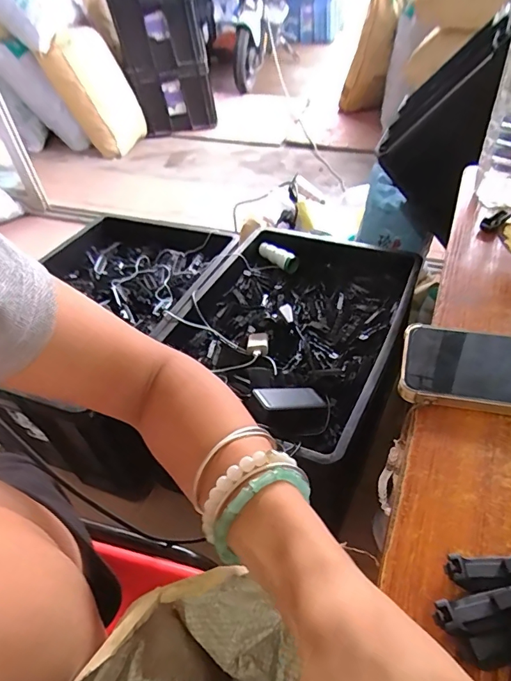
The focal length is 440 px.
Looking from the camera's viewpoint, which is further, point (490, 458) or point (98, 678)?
point (490, 458)

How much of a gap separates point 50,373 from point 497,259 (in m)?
0.420

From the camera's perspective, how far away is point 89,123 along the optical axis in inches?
95.00

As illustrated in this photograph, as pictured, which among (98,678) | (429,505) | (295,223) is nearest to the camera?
(98,678)

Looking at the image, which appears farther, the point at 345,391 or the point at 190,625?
the point at 345,391

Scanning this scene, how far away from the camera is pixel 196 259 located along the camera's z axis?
1131 millimetres

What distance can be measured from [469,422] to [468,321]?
0.122m

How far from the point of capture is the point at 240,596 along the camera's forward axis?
0.286 meters

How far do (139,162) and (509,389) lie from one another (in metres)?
2.424

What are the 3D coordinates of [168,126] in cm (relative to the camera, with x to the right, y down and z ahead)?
(-46.0, -114.8, 267.9)

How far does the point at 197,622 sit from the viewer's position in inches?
11.61

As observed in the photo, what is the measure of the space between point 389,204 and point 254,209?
43.7 centimetres

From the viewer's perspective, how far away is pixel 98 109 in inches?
95.46

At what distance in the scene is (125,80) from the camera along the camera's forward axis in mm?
2560

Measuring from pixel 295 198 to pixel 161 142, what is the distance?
60.72 inches

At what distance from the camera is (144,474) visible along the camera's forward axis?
3.141 ft

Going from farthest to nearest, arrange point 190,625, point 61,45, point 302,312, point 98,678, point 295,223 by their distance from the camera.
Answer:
point 61,45
point 295,223
point 302,312
point 190,625
point 98,678

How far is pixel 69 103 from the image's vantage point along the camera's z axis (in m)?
2.414

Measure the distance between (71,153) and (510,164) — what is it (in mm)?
2431

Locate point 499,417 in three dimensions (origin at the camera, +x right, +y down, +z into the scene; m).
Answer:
(0.180, 0.057, 0.307)

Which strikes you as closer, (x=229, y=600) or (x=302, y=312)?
(x=229, y=600)

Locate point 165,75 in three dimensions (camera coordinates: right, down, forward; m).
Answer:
(-0.440, -1.316, 2.513)

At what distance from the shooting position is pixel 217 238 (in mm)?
1125
